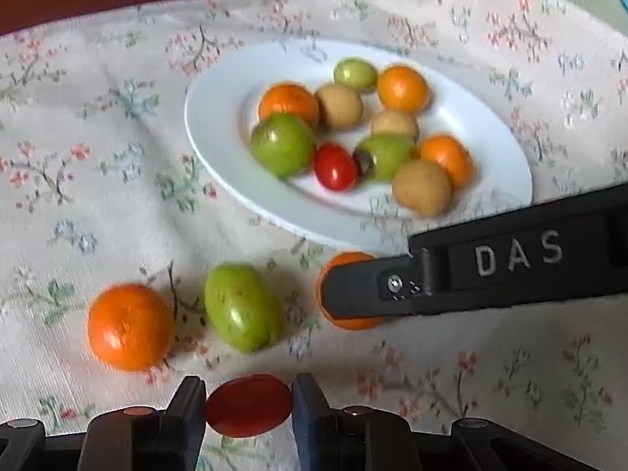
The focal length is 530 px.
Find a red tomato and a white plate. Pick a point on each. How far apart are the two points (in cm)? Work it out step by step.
Red tomato: pixel (336, 168), depth ≈ 25.0 cm
White plate: pixel (360, 220), depth ≈ 24.2 cm
Offset in the image plane ≈ 2.7 cm
Depth offset = 25.0 - 24.2 = 0.8 cm
Straight-line distance = √(offset in the image plane² + depth offset²) = √(2.7² + 0.8²) = 2.8 cm
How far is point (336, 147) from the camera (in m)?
0.256
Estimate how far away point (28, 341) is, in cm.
19.2
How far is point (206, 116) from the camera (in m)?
0.277
